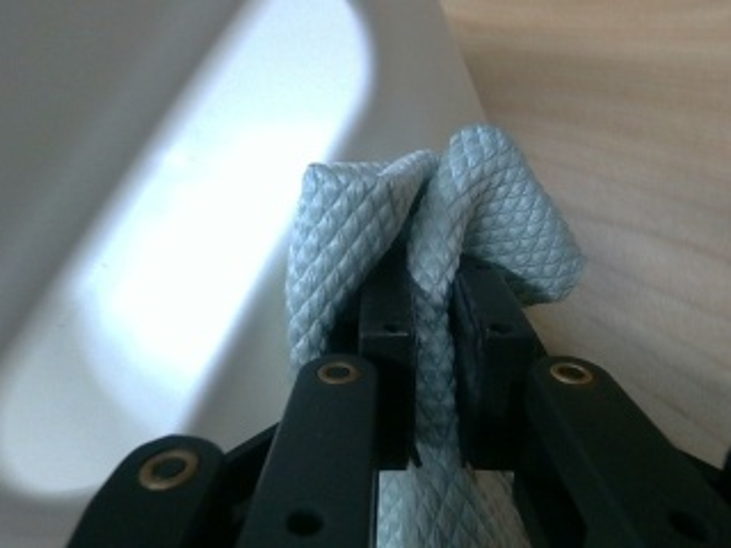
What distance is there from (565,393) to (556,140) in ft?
0.431

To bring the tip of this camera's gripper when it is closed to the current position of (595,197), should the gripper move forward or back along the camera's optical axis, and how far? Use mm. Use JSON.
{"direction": "forward", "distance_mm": 43}

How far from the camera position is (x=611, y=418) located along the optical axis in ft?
0.197

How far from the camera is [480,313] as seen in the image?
0.258 ft

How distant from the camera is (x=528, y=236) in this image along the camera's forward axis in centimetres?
10.2

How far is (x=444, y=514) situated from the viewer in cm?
8.0

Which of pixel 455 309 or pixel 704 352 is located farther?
pixel 704 352

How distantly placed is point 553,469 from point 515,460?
12mm

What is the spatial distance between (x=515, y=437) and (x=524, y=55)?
0.173 meters

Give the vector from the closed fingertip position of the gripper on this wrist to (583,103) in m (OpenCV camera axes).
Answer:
(0.067, -0.067, 0.062)

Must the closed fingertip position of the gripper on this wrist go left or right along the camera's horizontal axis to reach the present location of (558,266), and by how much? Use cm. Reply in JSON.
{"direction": "right", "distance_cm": 3.0}

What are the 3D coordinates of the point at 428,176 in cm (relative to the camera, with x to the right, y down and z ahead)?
(1.3, -2.0, 10.2)

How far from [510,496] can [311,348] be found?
1.68 inches

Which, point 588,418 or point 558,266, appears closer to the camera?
point 588,418

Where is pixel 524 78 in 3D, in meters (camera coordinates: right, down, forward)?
(0.063, -0.077, 0.194)

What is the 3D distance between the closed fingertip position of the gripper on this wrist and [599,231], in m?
0.074

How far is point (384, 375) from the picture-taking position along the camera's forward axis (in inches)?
2.99

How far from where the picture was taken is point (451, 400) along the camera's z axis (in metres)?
0.085

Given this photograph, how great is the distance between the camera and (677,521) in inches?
1.84

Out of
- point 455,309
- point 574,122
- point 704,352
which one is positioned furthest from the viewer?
point 574,122

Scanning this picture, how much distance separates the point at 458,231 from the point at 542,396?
0.039 m

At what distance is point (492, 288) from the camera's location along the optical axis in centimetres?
8.8

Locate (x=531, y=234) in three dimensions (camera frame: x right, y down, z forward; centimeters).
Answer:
(3.4, -0.8, 10.2)

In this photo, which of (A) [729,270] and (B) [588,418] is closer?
(B) [588,418]

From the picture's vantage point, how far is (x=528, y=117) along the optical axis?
0.602 feet

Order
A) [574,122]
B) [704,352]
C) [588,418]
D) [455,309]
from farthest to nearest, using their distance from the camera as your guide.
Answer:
[574,122]
[704,352]
[455,309]
[588,418]

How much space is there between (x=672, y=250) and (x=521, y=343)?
0.298 feet
